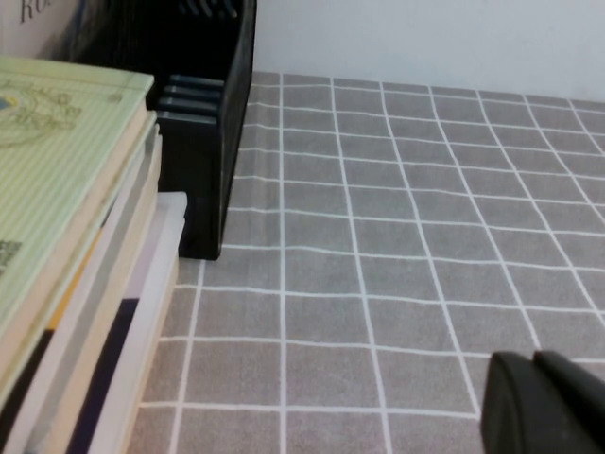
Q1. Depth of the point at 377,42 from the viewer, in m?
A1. 0.539m

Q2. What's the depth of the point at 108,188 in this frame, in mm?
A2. 212mm

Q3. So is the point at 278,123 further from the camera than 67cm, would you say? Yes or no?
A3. no

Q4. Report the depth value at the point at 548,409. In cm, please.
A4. 9.1cm

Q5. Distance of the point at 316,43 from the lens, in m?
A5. 0.538m

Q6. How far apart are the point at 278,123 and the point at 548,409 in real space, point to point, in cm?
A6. 41.7cm

